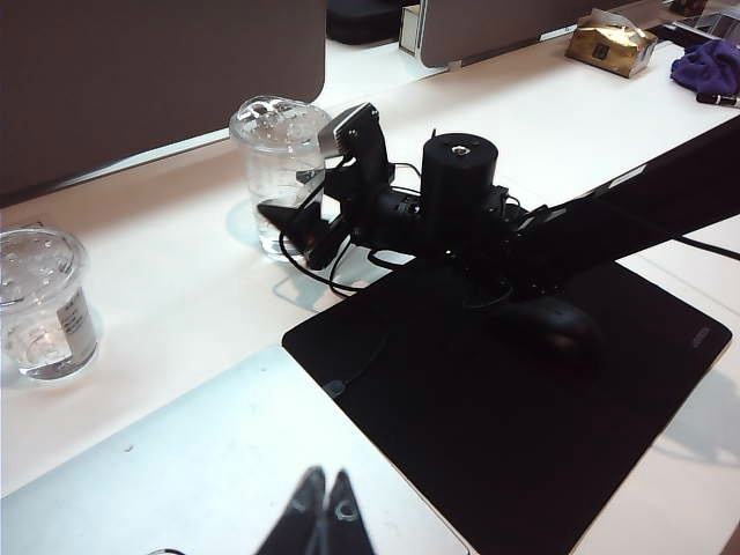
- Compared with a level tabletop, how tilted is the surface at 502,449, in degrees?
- Approx. 1 degree
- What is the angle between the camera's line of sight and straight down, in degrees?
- Approx. 46 degrees
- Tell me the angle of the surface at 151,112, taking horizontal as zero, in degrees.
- Approx. 86 degrees
